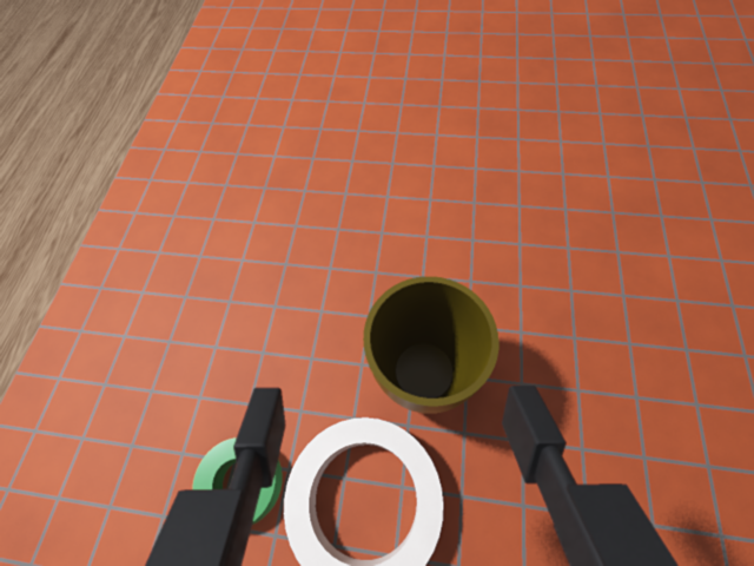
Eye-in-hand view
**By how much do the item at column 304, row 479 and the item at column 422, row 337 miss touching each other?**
15 millimeters.

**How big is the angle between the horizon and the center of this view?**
64°.

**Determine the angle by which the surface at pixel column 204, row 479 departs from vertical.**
90°.

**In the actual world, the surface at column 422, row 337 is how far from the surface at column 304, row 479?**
140 millimeters.

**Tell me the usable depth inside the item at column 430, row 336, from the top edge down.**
93 millimeters.

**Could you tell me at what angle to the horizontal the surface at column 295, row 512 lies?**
0°.

